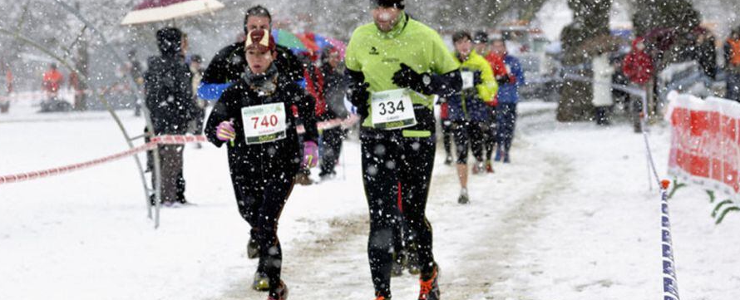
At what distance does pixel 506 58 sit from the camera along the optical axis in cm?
3275

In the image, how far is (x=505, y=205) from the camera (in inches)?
954

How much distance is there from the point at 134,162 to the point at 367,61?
2459 cm

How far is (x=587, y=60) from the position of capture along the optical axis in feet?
170

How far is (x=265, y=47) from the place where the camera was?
12784 millimetres

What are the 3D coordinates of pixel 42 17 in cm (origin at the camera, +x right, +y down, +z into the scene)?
(-1051, -425, 7289)

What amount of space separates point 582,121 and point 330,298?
39016mm

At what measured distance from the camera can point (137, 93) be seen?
2020cm

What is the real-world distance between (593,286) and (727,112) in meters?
5.81

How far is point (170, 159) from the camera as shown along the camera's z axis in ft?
78.7

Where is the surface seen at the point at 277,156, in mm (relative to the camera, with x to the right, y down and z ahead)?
(-526, 38, 12885)

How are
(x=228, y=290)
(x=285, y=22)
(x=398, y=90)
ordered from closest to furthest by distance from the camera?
(x=398, y=90) < (x=228, y=290) < (x=285, y=22)

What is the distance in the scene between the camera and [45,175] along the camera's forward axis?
17.6 metres

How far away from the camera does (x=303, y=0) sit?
7692 cm

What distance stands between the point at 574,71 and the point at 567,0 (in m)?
1.74

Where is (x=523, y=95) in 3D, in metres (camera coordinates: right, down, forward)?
(5.02, -1.80, 74.44)

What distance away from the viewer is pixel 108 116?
70.9m

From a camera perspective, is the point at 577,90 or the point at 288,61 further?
the point at 577,90

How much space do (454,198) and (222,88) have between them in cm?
1162

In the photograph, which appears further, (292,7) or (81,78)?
(292,7)

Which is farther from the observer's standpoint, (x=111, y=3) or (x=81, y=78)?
(x=111, y=3)

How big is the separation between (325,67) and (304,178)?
1.90 metres

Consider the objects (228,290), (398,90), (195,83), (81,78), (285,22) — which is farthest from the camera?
(285,22)
